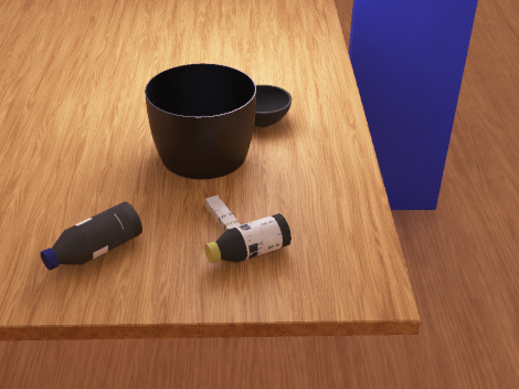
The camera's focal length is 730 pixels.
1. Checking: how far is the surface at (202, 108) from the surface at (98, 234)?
~0.390 m
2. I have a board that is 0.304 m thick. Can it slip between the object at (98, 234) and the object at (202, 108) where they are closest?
No
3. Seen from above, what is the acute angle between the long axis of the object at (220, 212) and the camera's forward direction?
~28°
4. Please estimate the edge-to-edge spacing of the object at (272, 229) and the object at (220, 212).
~0.022 m
